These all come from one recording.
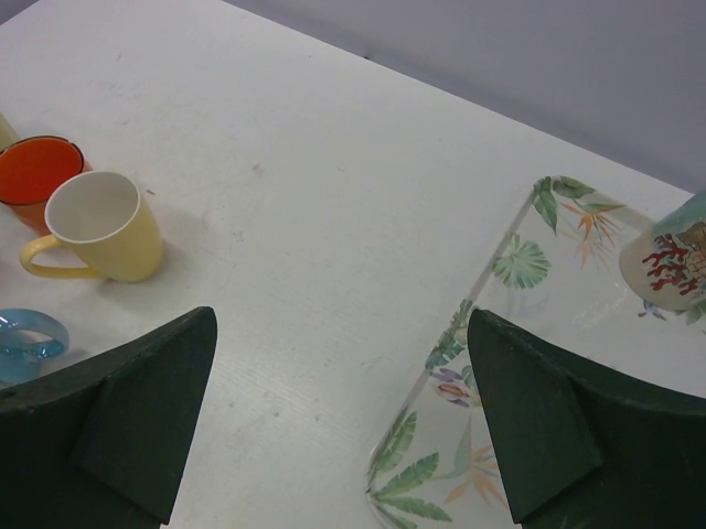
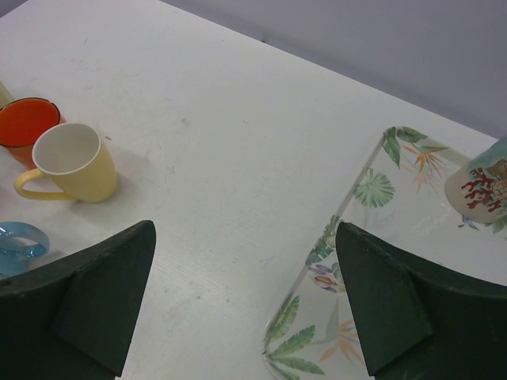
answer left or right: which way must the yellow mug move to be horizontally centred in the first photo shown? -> right
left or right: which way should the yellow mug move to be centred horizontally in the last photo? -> right
